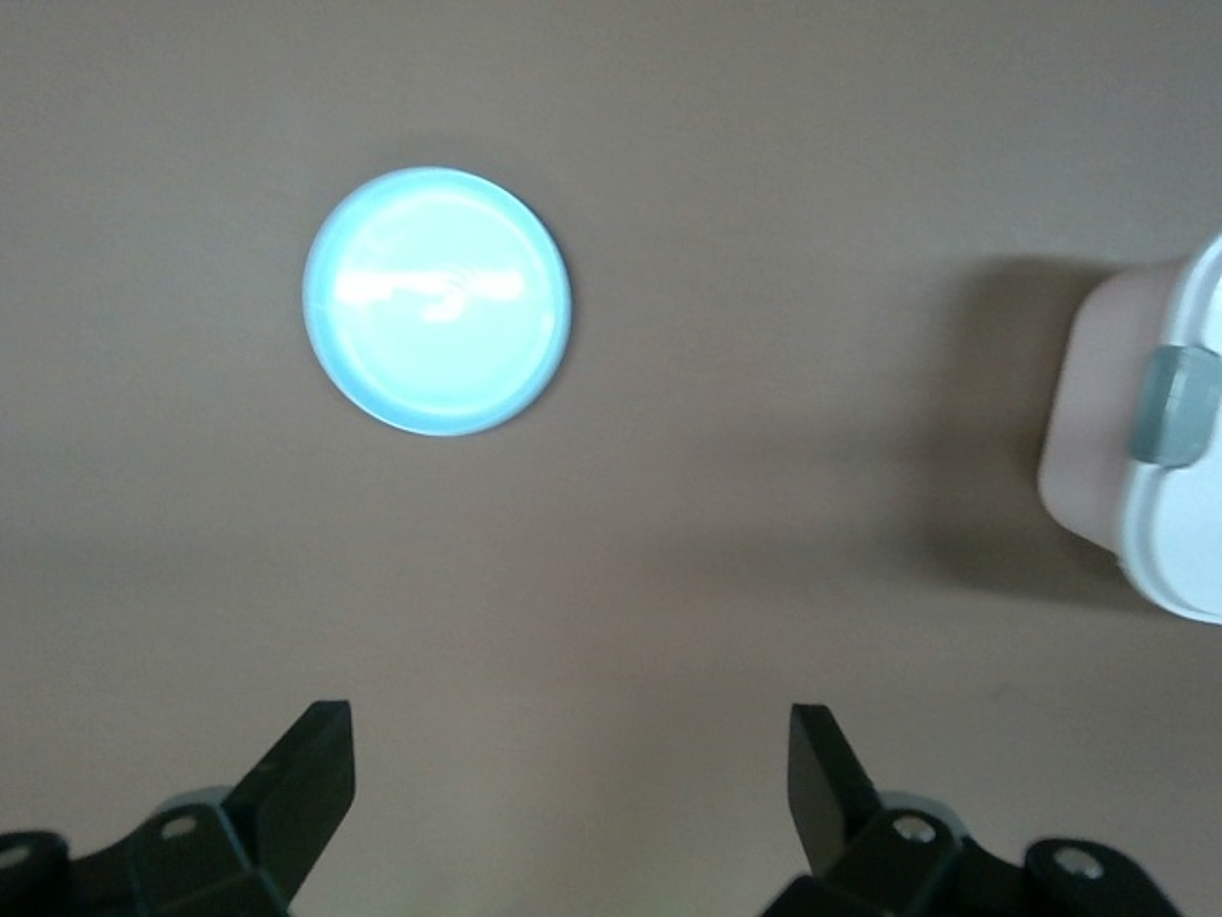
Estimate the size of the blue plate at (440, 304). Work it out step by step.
Physical size ≈ 18.8 cm
Edge pixels: (437, 169), (437, 434)
Apparent size = 434 - 169 = 265 px
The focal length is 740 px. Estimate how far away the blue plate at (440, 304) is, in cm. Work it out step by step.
Distance = focal length · physical size / apparent size = 740 · 18.8 / 265 = 52.5 cm
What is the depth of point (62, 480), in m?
0.564
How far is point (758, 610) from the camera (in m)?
0.581
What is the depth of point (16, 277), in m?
0.540
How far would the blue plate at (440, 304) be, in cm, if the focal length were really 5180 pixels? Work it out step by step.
Distance = focal length · physical size / apparent size = 5180 · 18.8 / 265 = 367.5 cm
